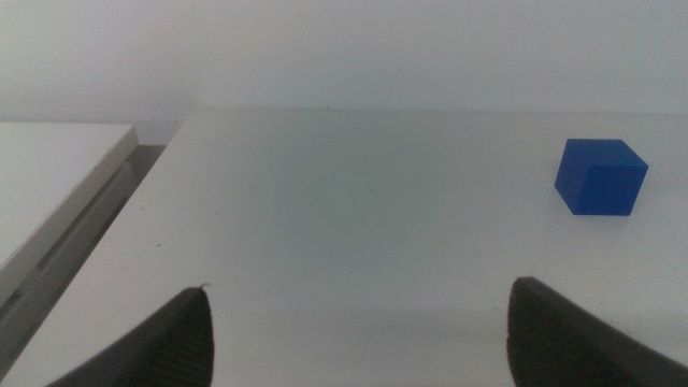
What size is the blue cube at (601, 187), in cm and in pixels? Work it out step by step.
Physical size ≈ 6.8 cm
Edge pixels: (601, 139), (601, 215)
Size in pixels = 215 - 139 = 76 px
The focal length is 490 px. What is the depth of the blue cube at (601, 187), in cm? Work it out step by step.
Depth = focal length · physical size / size in pixels = 490 · 6.8 / 76 = 43.8 cm
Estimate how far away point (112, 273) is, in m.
0.359
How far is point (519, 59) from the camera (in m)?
0.581
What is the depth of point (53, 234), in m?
0.414
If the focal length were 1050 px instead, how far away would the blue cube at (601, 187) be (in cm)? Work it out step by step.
Depth = focal length · physical size / size in pixels = 1050 · 6.8 / 76 = 93.9 cm
